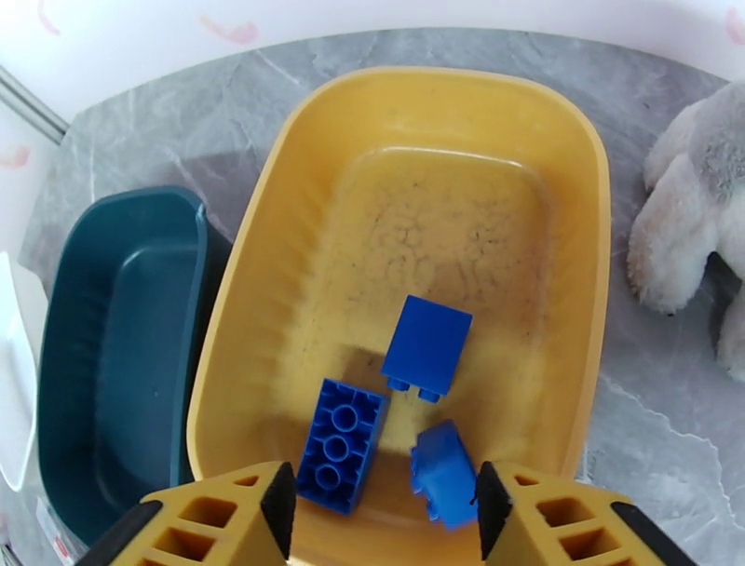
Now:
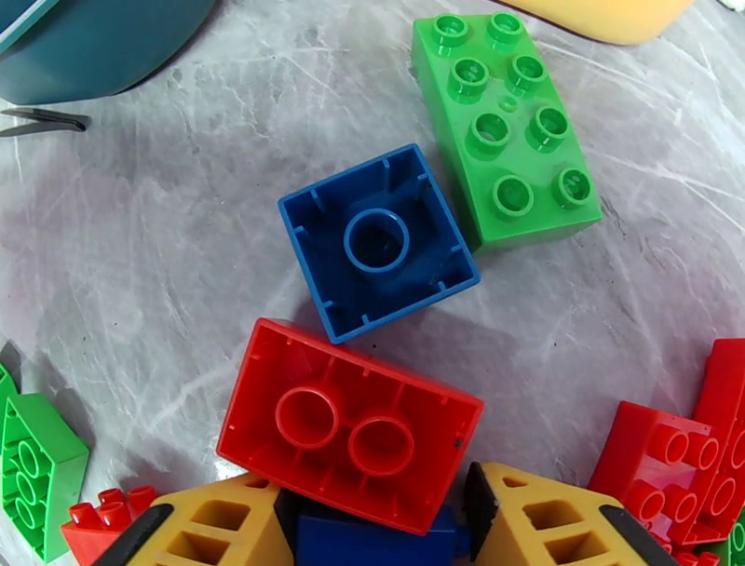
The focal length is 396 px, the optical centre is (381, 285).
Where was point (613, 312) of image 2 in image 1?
out of view
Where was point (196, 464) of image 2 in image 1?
out of view
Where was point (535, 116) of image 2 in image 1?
out of view
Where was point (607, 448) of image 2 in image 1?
out of view
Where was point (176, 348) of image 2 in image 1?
out of view
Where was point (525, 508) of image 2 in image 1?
on the gripper
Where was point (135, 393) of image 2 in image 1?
out of view
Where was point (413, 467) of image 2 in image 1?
moved
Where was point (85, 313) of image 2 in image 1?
out of view
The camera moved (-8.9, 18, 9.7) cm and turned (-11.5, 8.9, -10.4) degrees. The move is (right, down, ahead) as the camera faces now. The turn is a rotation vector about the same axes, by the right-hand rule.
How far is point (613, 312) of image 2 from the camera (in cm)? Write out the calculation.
In image 1: out of view, so can't triangulate
Estimated depth ≈ 9.6 cm
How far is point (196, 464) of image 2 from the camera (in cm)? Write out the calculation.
In image 1: out of view, so can't triangulate
Estimated depth ≈ 9.5 cm
